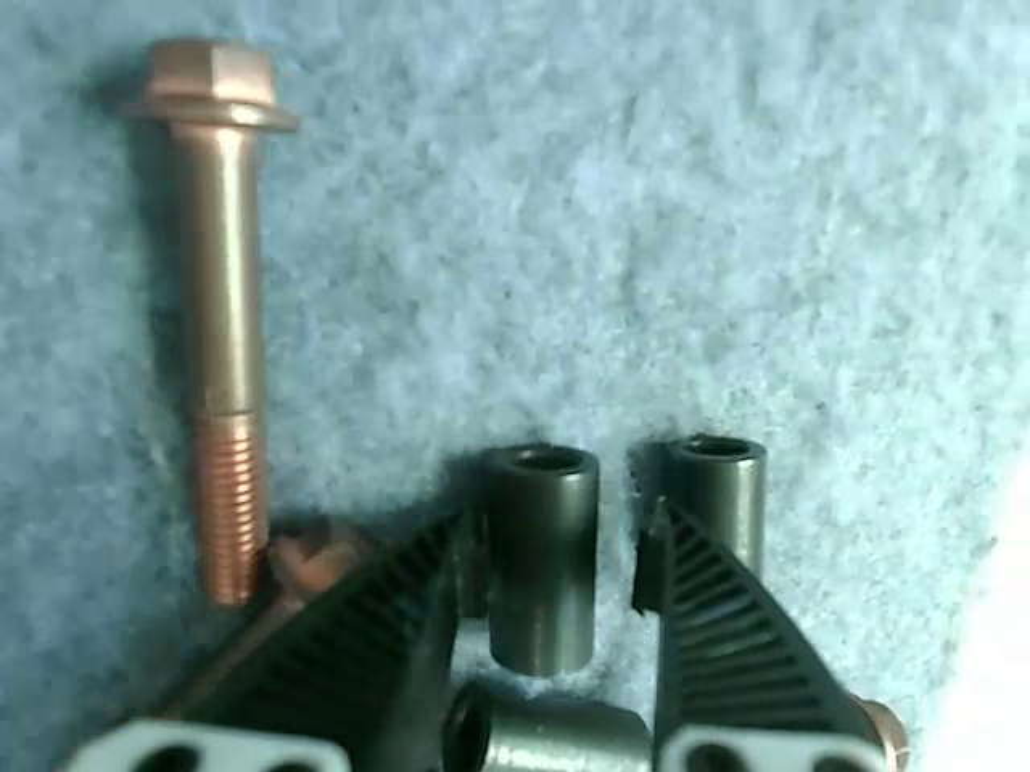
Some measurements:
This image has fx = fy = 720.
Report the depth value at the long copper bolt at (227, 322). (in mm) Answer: 95 mm from the camera.
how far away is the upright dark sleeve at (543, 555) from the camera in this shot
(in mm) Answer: The upright dark sleeve at (543, 555) sits about 109 mm away.
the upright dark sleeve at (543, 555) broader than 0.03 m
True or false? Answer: false
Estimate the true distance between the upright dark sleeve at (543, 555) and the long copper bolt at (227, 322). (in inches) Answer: Roughly 2 in in a straight line.
